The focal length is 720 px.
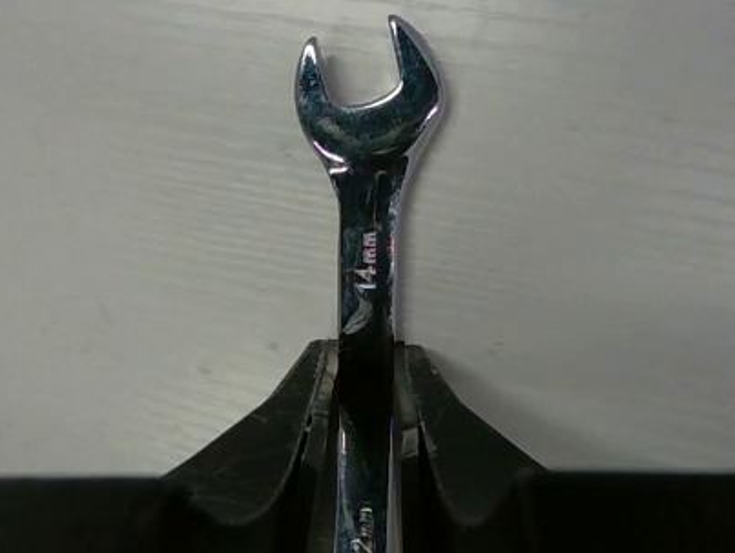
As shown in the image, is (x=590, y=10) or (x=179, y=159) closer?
(x=590, y=10)

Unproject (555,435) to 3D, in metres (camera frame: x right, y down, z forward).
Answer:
(0.038, 0.032, 0.146)

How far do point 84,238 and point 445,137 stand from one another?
0.085 metres

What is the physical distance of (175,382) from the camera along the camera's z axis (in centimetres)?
16.3

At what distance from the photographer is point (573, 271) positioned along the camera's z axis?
14.1 cm

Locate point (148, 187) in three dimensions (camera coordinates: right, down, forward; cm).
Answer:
(-4.9, -2.0, 15.9)

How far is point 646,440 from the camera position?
142 mm

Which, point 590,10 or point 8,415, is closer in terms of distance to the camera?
point 590,10

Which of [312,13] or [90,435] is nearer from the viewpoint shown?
[312,13]

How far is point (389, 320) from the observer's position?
5.76 inches

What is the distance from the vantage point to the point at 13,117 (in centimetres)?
16.4

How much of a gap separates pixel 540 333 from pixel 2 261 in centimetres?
12.5

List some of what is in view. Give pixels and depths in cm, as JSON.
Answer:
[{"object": "silver wrench", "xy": [371, 263], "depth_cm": 14.4}]

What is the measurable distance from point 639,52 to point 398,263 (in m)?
0.061

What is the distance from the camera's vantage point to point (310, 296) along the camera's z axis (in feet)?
0.504

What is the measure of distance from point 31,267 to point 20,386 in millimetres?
29

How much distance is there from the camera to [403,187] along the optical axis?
0.467ft

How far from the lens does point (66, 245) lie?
16.5 cm
